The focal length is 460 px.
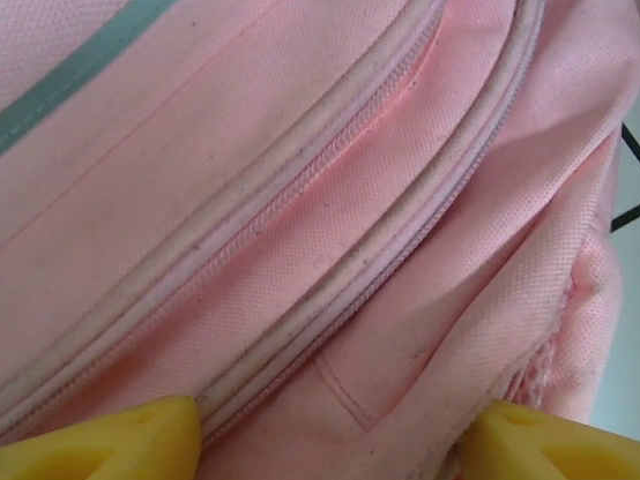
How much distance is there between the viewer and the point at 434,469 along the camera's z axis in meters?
0.084

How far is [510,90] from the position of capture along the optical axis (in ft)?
0.350

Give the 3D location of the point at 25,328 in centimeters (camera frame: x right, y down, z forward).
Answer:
(-5.7, 1.7, 8.8)

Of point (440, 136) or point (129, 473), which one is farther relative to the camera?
point (440, 136)

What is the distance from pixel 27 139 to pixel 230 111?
4.5 cm

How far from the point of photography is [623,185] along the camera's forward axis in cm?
16.4

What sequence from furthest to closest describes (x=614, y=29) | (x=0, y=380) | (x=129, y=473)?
(x=614, y=29)
(x=0, y=380)
(x=129, y=473)

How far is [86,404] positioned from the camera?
9.3cm

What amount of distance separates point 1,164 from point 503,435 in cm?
11.1

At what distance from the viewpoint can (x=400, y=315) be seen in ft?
0.311

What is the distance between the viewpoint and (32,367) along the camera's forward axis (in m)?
0.085

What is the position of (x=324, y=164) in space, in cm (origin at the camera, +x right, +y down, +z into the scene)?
(0.1, -1.6, 9.7)

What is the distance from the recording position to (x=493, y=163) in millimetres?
110

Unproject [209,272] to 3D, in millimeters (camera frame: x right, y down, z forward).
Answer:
(-22, 7, 93)

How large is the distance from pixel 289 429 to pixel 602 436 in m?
0.057

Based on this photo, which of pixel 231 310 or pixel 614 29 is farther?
pixel 614 29

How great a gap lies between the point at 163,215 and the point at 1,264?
1.43 inches

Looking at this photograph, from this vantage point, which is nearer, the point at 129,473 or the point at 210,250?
the point at 129,473

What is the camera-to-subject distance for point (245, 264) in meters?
0.095

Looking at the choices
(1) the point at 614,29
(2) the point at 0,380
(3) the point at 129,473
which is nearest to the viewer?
(3) the point at 129,473

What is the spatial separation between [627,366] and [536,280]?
93 millimetres

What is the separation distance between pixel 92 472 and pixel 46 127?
0.233ft

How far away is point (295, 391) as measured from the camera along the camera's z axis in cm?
9.7
